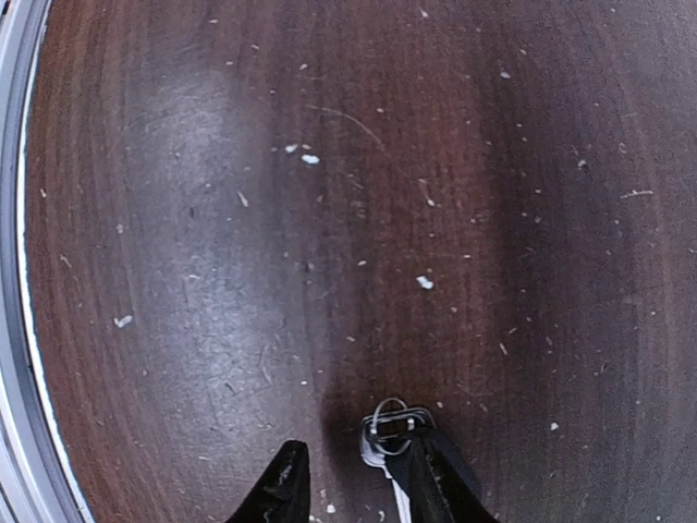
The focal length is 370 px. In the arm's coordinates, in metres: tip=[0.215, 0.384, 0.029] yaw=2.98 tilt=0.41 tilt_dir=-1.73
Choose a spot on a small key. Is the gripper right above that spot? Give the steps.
Small key: at (389, 427)
Where the gripper would land: (358, 430)
Offset right in the image ~ 0.010 m
Offset up in the image ~ 0.001 m
Image right, in the arm's axes = (cos(yaw), sin(yaw)) = (cos(2.98), sin(2.98)) = (-0.987, 0.161)
Image up, in the arm's axes = (-sin(yaw), cos(yaw)) = (-0.161, -0.987)
Move = offset right * image right + offset up * image up = 0.010 * (-0.987, 0.161) + 0.001 * (-0.161, -0.987) = (-0.010, 0.001) m
New position = tip + move = (0.215, 0.384) + (-0.010, 0.001) = (0.205, 0.385) m
Distance to move = sqrt((-0.010)**2 + 0.001**2) = 0.010 m
Lined up (within 0.02 m)? 0.010 < 0.02, so yes
